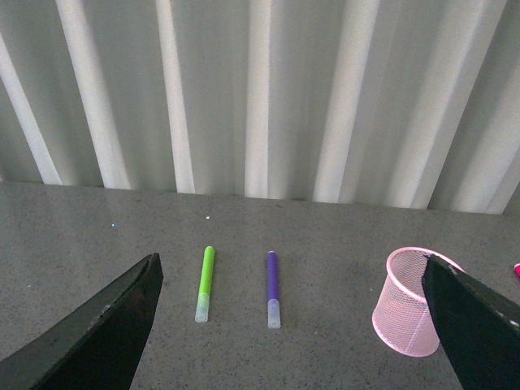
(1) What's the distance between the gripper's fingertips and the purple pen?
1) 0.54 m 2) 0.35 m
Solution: 2
